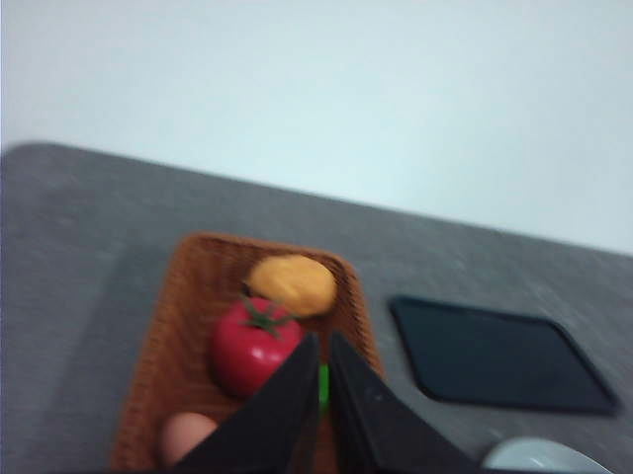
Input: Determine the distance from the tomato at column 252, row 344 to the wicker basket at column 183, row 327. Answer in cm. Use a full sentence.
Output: From the tomato at column 252, row 344 to the wicker basket at column 183, row 327 it is 8.6 centimeters.
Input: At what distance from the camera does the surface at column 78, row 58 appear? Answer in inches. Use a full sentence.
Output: Looking through the camera, the surface at column 78, row 58 is about 25.5 inches away.
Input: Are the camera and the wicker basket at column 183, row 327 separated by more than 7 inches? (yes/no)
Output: Yes.
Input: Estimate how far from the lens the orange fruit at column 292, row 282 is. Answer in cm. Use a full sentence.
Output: The depth of the orange fruit at column 292, row 282 is 45.6 centimeters.
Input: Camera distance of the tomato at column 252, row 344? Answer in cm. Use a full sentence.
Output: Looking through the camera, the tomato at column 252, row 344 is about 36.1 centimeters away.
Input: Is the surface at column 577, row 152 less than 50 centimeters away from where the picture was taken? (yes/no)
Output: No.
